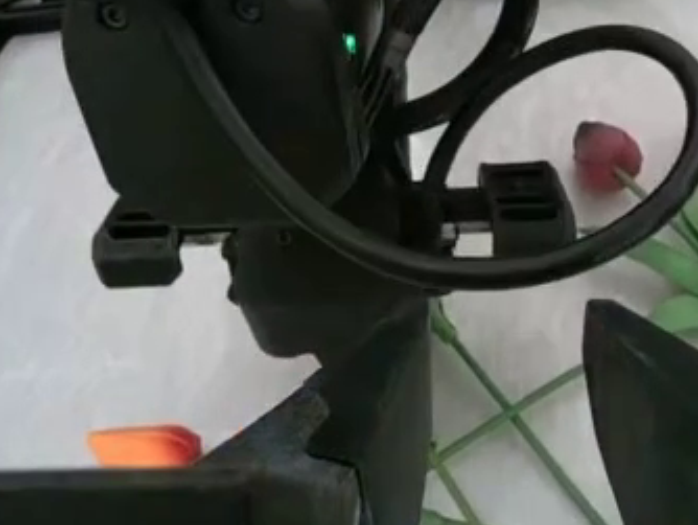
**Question:** To hold on to the flower at x=609, y=153 with a single half-width crop, which side should I cut away, left or right?
**Answer:** left

**Question:** A card covers exactly one half of the image, left or right. Which half must it be if the flower at x=609, y=153 is showing?
**Answer:** left

